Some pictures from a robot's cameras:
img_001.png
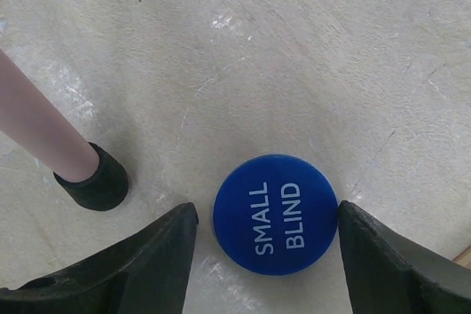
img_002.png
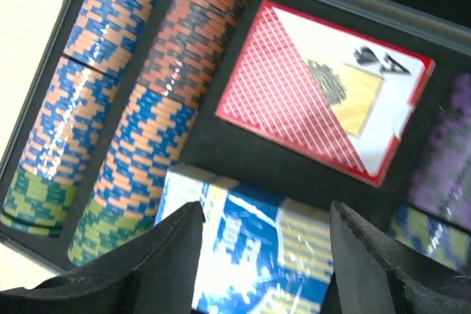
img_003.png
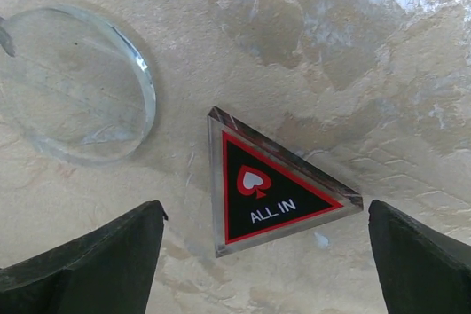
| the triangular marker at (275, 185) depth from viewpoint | 6.1 inches |
